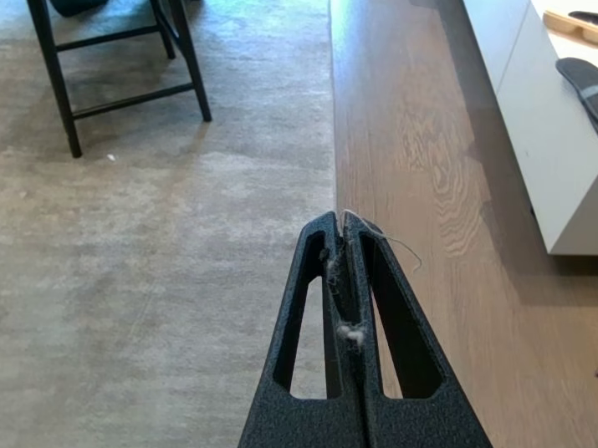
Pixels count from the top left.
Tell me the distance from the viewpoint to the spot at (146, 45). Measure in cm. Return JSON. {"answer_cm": 193.7}
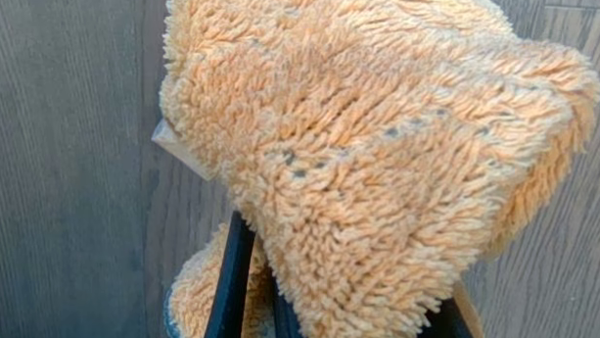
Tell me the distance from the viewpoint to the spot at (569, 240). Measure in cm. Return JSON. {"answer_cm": 46.4}
